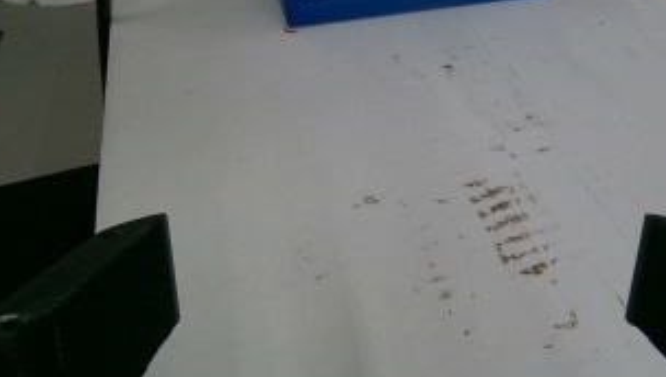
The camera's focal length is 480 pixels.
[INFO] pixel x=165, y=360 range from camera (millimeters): 235
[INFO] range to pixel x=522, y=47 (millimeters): 382
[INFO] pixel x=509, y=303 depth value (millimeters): 246
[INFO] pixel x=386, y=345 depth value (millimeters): 236
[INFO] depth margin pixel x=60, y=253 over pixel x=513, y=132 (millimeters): 84
